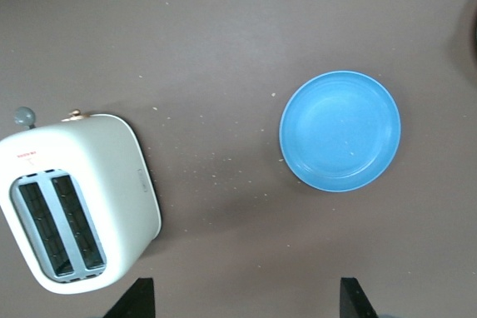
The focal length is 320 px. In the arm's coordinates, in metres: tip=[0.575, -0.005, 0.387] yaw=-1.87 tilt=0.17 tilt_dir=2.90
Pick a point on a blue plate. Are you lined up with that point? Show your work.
Blue plate: pixel (340, 122)
Spot straight below the gripper: (259, 141)
Offset right in the image ≈ 0.136 m
Offset up in the image ≈ 0.030 m
Image right, in the arm's axes = (cos(yaw), sin(yaw)) = (cos(-1.87), sin(-1.87)) = (-0.295, -0.956)
Image up, in the arm's axes = (-sin(yaw), cos(yaw)) = (0.956, -0.295)
Move = offset right * image right + offset up * image up = 0.136 * (-0.295, -0.956) + 0.030 * (0.956, -0.295) = (-0.011, -0.139) m
Goal = tip + move = (0.575, -0.005) + (-0.011, -0.139) = (0.564, -0.144) m
Length of the move = sqrt((-0.011)^2 + (-0.139)^2) = 0.139 m
Lined up (within 0.02 m)? 0.139 >= 0.02, so no
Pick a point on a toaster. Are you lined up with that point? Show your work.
Toaster: pixel (77, 197)
Spot straight below the gripper: (259, 141)
Offset right in the image ≈ -0.241 m
Offset up in the image ≈ -0.045 m
Image right, in the arm's axes = (cos(yaw), sin(yaw)) = (cos(-1.87), sin(-1.87)) = (-0.295, -0.956)
Image up, in the arm's axes = (-sin(yaw), cos(yaw)) = (0.956, -0.295)
Move = offset right * image right + offset up * image up = -0.241 * (-0.295, -0.956) + (-0.045) * (0.956, -0.295) = (0.028, 0.244) m
Goal = tip + move = (0.575, -0.005) + (0.028, 0.244) = (0.603, 0.239) m
Length of the move = sqrt(0.028^2 + 0.244^2) = 0.246 m
Lined up (within 0.02 m)? 0.246 >= 0.02, so no
